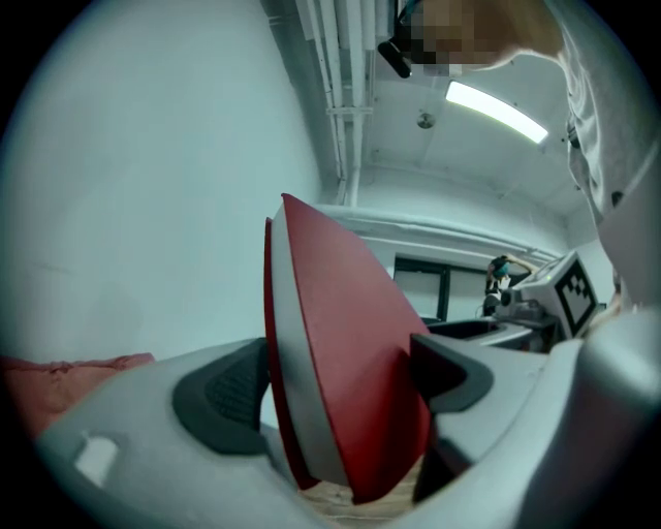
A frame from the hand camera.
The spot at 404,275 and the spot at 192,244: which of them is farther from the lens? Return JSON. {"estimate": "spot at 404,275"}
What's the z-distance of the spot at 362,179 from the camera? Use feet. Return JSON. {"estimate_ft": 6.9}
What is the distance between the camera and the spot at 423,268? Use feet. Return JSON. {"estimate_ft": 7.2}
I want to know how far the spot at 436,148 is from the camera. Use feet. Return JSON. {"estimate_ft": 5.6}
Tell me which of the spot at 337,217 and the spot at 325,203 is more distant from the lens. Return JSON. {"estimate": "spot at 325,203"}
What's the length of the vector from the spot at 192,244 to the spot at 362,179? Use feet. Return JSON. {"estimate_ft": 7.3}
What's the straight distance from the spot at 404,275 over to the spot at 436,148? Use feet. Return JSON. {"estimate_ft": 6.5}
